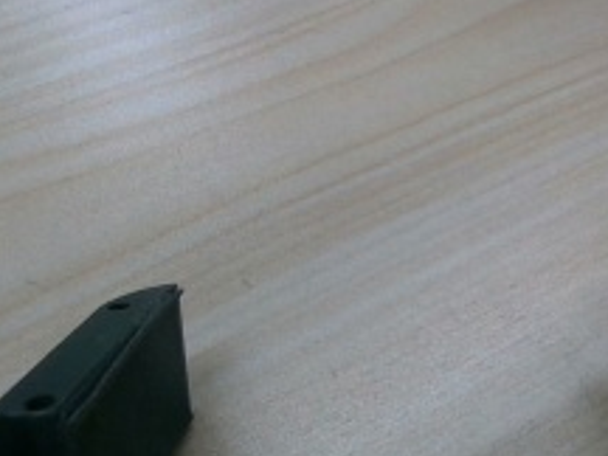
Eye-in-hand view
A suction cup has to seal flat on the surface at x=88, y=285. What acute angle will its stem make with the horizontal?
approx. 90 degrees
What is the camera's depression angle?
approx. 55 degrees
